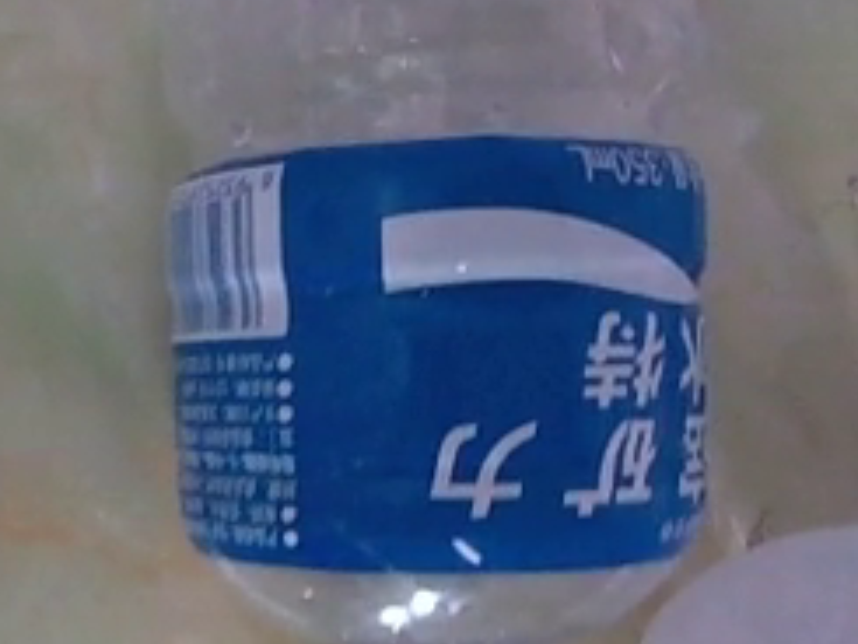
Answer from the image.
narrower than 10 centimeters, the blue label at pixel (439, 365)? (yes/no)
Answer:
yes
